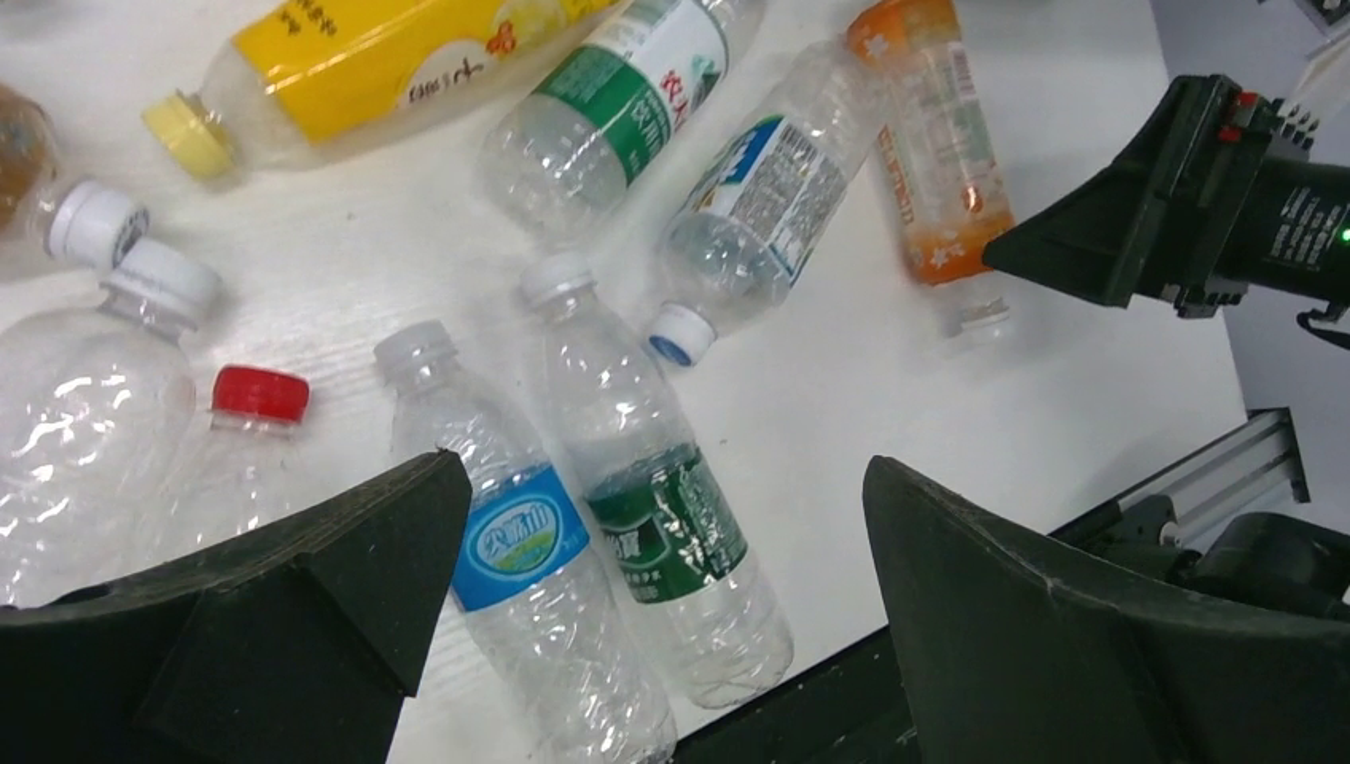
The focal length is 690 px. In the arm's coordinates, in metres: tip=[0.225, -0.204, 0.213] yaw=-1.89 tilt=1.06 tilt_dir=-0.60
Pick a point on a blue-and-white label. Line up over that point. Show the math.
Blue-and-white label: at (527, 537)
Going straight down, the gripper lands at: (516, 464)
Offset right in the picture ≈ 0.003 m
Offset up in the picture ≈ -0.029 m
Picture right, in the arm's axes = (cos(yaw), sin(yaw)) = (cos(-1.89), sin(-1.89)) = (-0.314, -0.949)
Picture up, in the arm's axes = (-sin(yaw), cos(yaw)) = (0.949, -0.314)
Move = offset right · picture right + offset up · picture up = 0.003 · (-0.314, -0.949) + (-0.029) · (0.949, -0.314) = (-0.028, 0.006) m
New position = tip + move = (0.225, -0.204) + (-0.028, 0.006) = (0.197, -0.198) m
Distance to move = √((-0.028)² + 0.006²) = 0.029 m
Lined up to begin with (within 0.02 m)? 0.029 ≥ 0.02, so no
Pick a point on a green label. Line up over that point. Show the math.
Green label: at (667, 524)
Going straight down, the gripper lands at: (516, 464)
Offset right in the picture ≈ 0.068 m
Offset up in the picture ≈ -0.026 m
Picture right, in the arm's axes = (cos(yaw), sin(yaw)) = (cos(-1.89), sin(-1.89)) = (-0.314, -0.949)
Picture up, in the arm's axes = (-sin(yaw), cos(yaw)) = (0.949, -0.314)
Move = offset right · picture right + offset up · picture up = 0.068 · (-0.314, -0.949) + (-0.026) · (0.949, -0.314) = (-0.046, -0.056) m
New position = tip + move = (0.225, -0.204) + (-0.046, -0.056) = (0.179, -0.260) m
Distance to move = √((-0.046)² + (-0.056)²) = 0.072 m
Lined up to begin with (within 0.02 m)? 0.072 ≥ 0.02, so no
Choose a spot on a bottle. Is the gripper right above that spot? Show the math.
Bottle: at (710, 624)
Going straight down, the gripper lands at: (516, 464)
Offset right in the picture ≈ 0.088 m
Offset up in the picture ≈ -0.073 m
Picture right, in the arm's axes = (cos(yaw), sin(yaw)) = (cos(-1.89), sin(-1.89)) = (-0.314, -0.949)
Picture up, in the arm's axes = (-sin(yaw), cos(yaw)) = (0.949, -0.314)
Move = offset right · picture right + offset up · picture up = 0.088 · (-0.314, -0.949) + (-0.073) · (0.949, -0.314) = (-0.097, -0.061) m
New position = tip + move = (0.225, -0.204) + (-0.097, -0.061) = (0.128, -0.265) m
Distance to move = √((-0.097)² + (-0.061)²) = 0.115 m
Lined up (within 0.02 m)? 0.115 ≥ 0.02, so no
